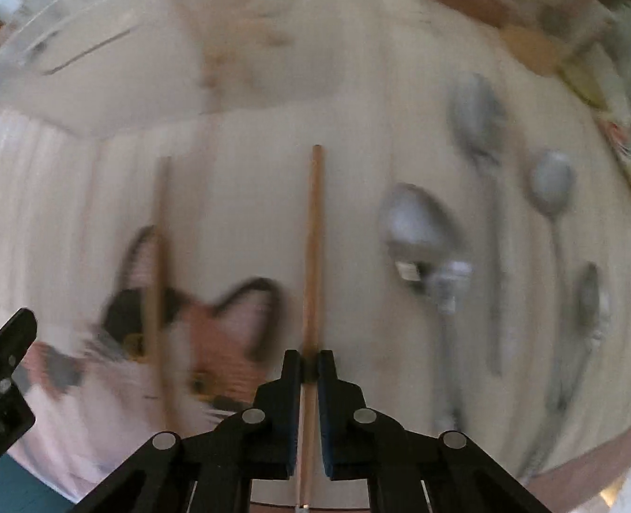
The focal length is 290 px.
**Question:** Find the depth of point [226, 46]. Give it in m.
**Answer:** 0.14

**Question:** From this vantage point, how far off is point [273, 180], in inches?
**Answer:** 5

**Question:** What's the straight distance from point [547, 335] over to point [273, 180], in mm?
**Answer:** 172

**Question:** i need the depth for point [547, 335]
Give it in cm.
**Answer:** 12

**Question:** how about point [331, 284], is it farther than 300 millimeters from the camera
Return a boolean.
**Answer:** False

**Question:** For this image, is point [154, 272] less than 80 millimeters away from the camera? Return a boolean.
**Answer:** False

